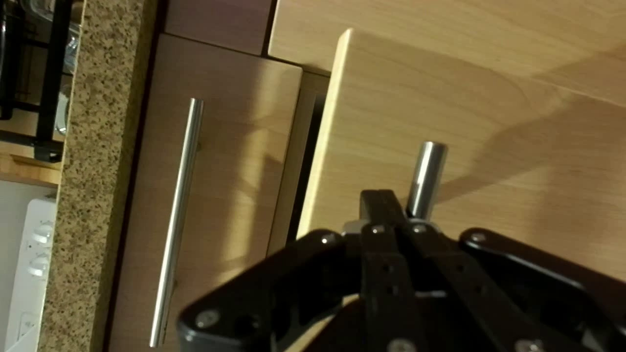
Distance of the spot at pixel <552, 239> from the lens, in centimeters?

Approximately 20.9 cm

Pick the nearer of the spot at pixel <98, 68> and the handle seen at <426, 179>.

The handle seen at <426, 179>

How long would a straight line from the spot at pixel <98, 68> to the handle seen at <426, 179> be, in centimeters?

Approximately 24.3 cm

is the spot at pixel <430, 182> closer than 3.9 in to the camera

Nope

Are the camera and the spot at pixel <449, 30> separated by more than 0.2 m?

Yep

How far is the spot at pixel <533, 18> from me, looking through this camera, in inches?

Approximately 13.8 in

